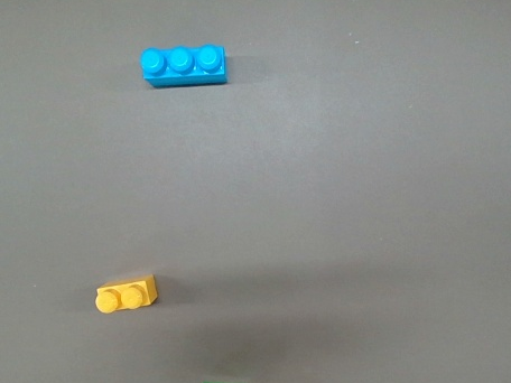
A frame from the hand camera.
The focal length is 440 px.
In this shot, the vertical image direction of the blue brick near column 182, row 66 with respect to the yellow block near column 132, row 293 is up.
To be horizontally centred in the photo, the yellow block near column 132, row 293 would need to move right.
